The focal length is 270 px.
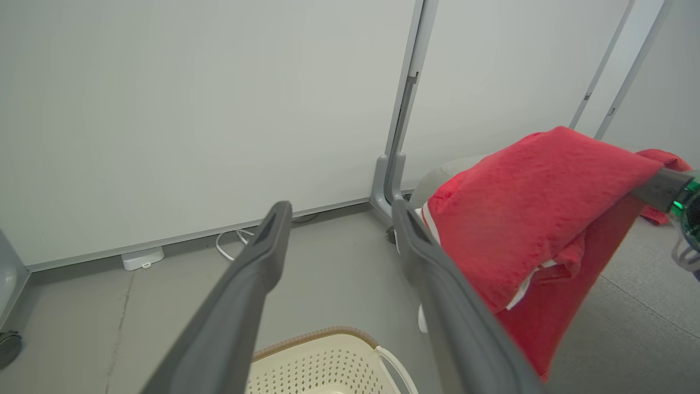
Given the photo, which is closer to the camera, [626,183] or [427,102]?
[626,183]

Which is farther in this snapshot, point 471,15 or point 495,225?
point 471,15

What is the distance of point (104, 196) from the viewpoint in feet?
1.844

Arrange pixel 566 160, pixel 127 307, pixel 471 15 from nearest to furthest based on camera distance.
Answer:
pixel 566 160 < pixel 127 307 < pixel 471 15

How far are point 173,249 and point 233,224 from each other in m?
0.190

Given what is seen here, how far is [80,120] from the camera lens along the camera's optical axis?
18.92 inches

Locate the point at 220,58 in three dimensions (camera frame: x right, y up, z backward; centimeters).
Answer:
(-26.9, 26.8, -54.4)

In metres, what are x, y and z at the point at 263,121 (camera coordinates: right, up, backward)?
(-0.211, 0.163, -0.651)

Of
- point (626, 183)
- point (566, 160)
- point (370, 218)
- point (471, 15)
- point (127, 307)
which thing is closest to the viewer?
point (626, 183)

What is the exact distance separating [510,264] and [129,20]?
26.22 inches

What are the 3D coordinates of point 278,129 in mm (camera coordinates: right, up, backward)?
(-182, 150, -680)

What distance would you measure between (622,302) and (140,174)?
2.869 feet

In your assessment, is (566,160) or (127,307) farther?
(127,307)

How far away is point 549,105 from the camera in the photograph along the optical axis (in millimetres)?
1166

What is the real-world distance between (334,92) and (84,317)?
2.539 ft

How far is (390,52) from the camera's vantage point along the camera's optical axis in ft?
2.372

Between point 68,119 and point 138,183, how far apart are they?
0.171 m

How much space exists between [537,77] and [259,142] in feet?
3.568

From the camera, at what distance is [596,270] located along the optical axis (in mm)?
183

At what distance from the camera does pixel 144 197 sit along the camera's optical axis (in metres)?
0.603

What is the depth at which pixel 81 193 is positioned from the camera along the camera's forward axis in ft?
1.765

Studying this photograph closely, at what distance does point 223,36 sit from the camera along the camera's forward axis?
528 mm

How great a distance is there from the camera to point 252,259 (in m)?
0.079
